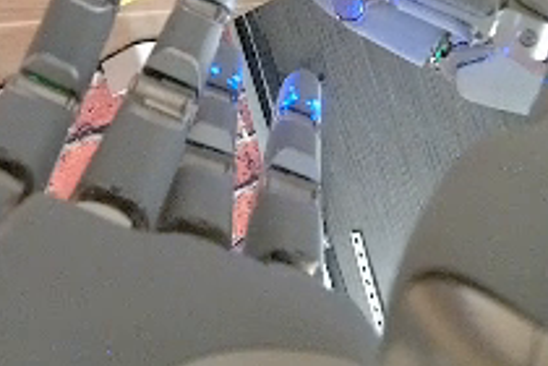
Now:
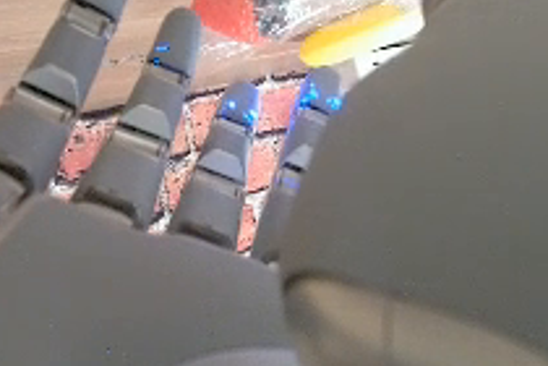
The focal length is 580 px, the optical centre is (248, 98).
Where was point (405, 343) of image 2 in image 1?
moved
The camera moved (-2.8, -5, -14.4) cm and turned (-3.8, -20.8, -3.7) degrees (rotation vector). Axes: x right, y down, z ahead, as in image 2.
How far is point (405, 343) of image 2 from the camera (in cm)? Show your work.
Same point in image 1: it moved, so can't triangulate
Depth by eye ~ 5.1 cm
